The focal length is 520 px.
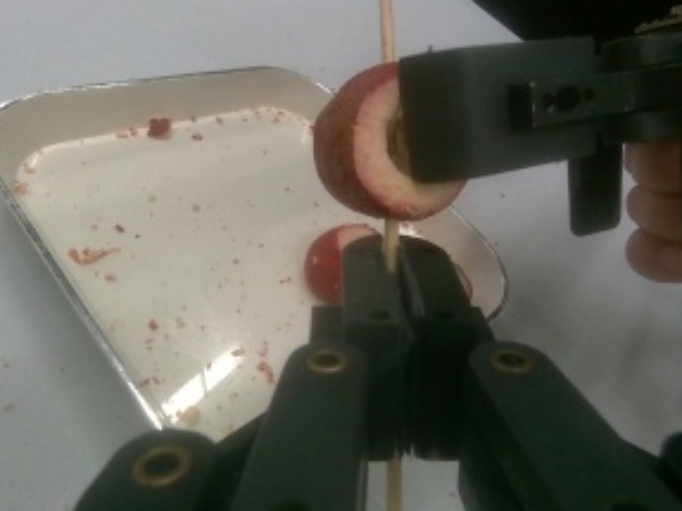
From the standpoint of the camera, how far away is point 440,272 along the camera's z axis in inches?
3.59

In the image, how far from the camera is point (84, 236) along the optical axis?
160mm

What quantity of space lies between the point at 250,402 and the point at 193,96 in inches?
5.11

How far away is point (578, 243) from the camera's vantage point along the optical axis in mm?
286

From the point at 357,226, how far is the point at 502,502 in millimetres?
130

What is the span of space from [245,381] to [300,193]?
0.291 ft

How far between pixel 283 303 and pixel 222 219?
39 mm

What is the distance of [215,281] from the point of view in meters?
0.169

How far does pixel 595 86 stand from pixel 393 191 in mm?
47

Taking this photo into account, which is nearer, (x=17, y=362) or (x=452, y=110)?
(x=452, y=110)

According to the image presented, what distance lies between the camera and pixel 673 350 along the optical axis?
25.7 centimetres

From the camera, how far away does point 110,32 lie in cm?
23.6

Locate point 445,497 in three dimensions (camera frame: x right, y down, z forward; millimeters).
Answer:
(32, 73, 157)

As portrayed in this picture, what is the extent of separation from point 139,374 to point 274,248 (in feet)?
0.219

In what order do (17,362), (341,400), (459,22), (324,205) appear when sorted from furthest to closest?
1. (459,22)
2. (324,205)
3. (17,362)
4. (341,400)

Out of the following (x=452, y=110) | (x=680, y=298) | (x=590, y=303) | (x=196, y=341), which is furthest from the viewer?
(x=680, y=298)

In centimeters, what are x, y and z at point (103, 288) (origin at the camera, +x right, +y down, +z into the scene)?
(-7.0, 1.0, 15.1)

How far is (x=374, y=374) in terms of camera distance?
0.251 ft

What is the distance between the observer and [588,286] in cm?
26.3

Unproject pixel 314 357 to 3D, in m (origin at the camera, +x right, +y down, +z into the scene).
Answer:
(-0.004, 0.014, 0.072)

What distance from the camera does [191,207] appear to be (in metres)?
0.184

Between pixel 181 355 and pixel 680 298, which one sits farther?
pixel 680 298

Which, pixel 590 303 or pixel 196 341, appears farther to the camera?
pixel 590 303
